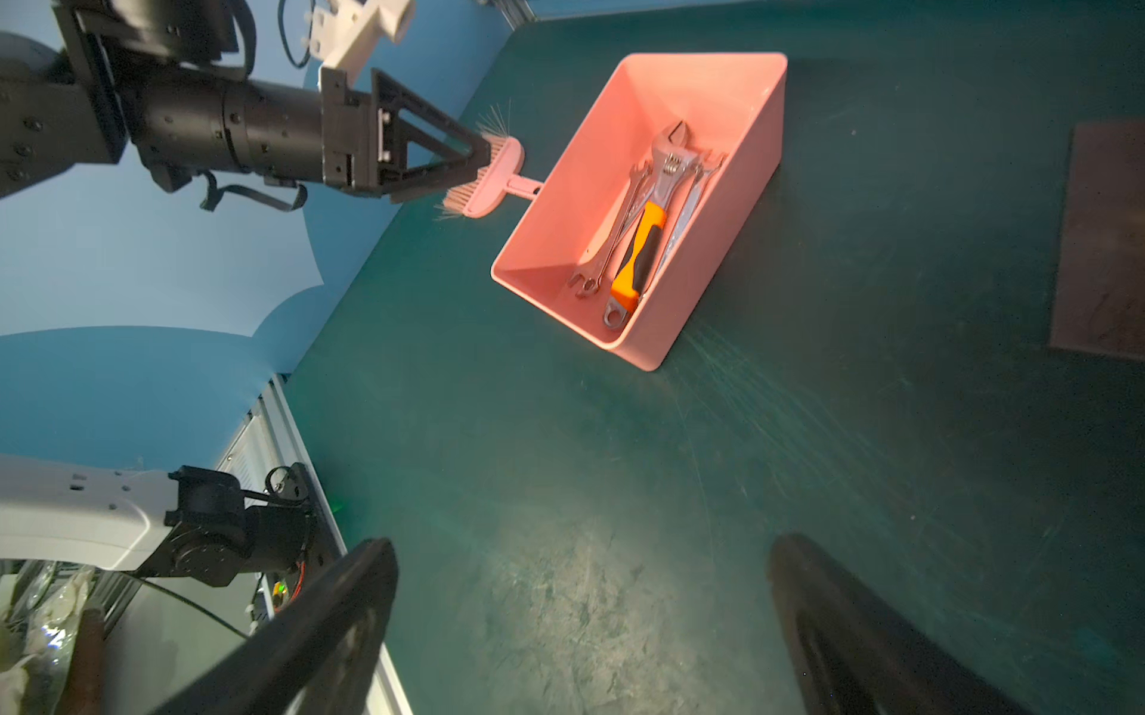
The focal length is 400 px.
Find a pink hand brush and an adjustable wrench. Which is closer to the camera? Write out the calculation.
Pink hand brush: pixel (489, 187), depth ≈ 55.2 cm
Adjustable wrench: pixel (641, 254), depth ≈ 36.1 cm
Compare the depths: 36.1 < 55.2
Answer: adjustable wrench
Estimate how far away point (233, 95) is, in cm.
23.8
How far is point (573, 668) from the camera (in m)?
0.28
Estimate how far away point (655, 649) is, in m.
0.26
